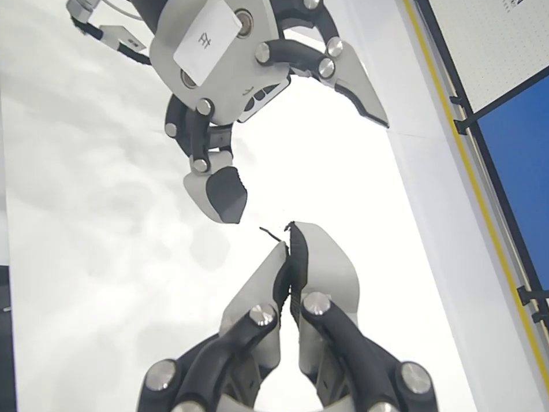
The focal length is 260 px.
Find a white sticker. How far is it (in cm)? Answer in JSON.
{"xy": [215, 27], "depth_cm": 13.1}
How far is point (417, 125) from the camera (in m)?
1.839
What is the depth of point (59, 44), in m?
0.284
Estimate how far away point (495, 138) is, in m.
1.950
